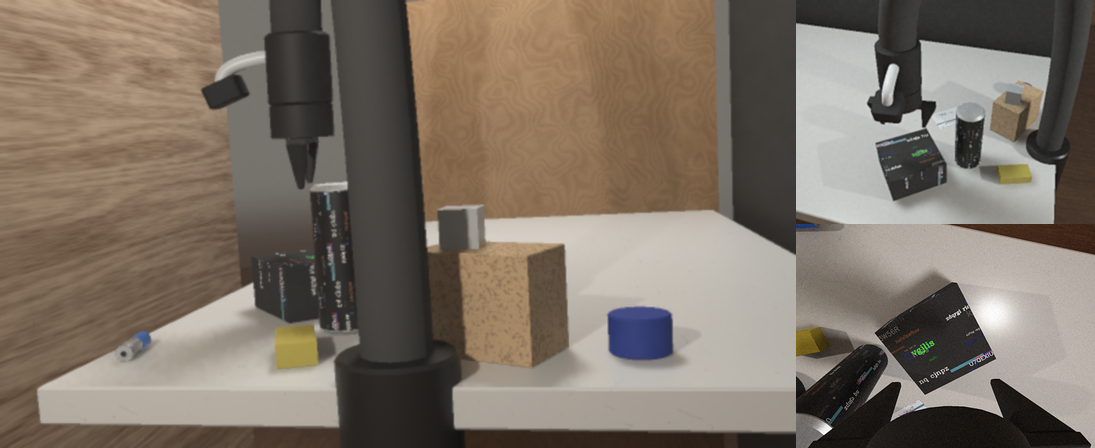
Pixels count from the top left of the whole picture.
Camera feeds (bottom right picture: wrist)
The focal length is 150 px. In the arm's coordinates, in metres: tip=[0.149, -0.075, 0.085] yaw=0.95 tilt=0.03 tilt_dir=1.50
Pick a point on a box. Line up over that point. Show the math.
Box: pixel (937, 339)
Where the gripper would land: (942, 343)
Error right in the image ≈ -0.006 m
Error up in the image ≈ 0.005 m
Image right, in the arm's axes = (cos(yaw), sin(yaw)) = (cos(0.95), sin(0.95)) = (0.582, 0.813)
Image up, in the arm's axes = (-sin(yaw), cos(yaw)) = (-0.813, 0.582)
Move = error right · image right + error up · image up = -0.006 · (0.582, 0.813) + 0.005 · (-0.813, 0.582) = (-0.008, -0.002) m
Goal = tip + move = (0.149, -0.075) + (-0.008, -0.002) = (0.141, -0.077) m
Length of the move = √((-0.008)² + (-0.002)²) = 0.008 m
Lined up before the move (within 0.02 m)? 0.008 < 0.02, so yes
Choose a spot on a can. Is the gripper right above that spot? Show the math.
Can: pixel (838, 394)
Where the gripper would land: (942, 343)
Error right in the image ≈ -0.097 m
Error up in the image ≈ -0.025 m
Image right, in the arm's axes = (cos(yaw), sin(yaw)) = (cos(0.95), sin(0.95)) = (0.582, 0.813)
Image up, in the arm's axes = (-sin(yaw), cos(yaw)) = (-0.813, 0.582)
Move = error right · image right + error up · image up = -0.097 · (0.582, 0.813) + (-0.025) · (-0.813, 0.582) = (-0.036, -0.093) m
Goal = tip + move = (0.149, -0.075) + (-0.036, -0.093) = (0.113, -0.168) m
Length of the move = √((-0.036)² + (-0.093)²) = 0.100 m
Lined up (within 0.02 m)? 0.100 ≥ 0.02, so no
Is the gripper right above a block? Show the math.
Block: pixel (810, 341)
Where the gripper would land: (942, 343)
Error right in the image ≈ -0.181 m
Error up in the image ≈ -0.005 m
Image right, in the arm's axes = (cos(yaw), sin(yaw)) = (cos(0.95), sin(0.95)) = (0.582, 0.813)
Image up, in the arm's axes = (-sin(yaw), cos(yaw)) = (-0.813, 0.582)
Move = error right · image right + error up · image up = -0.181 · (0.582, 0.813) + (-0.005) · (-0.813, 0.582) = (-0.101, -0.150) m
Goal = tip + move = (0.149, -0.075) + (-0.101, -0.150) = (0.048, -0.225) m
Length of the move = √((-0.101)² + (-0.150)²) = 0.181 m
Lined up (within 0.02 m)? 0.181 ≥ 0.02, so no
